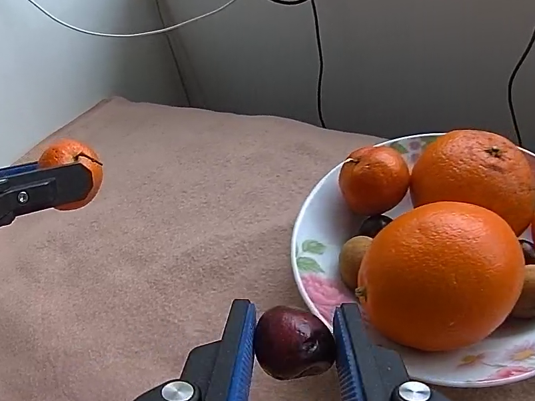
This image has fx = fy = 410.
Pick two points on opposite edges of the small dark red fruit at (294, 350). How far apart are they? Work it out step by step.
True span ≈ 2.1 cm
Opposite edges: (287, 306), (299, 377)
Span in pixels = √((299 - 287)² + (377 - 306)²) = 72 px
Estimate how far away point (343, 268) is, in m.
0.207
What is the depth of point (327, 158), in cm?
32.0
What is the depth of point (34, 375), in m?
0.209
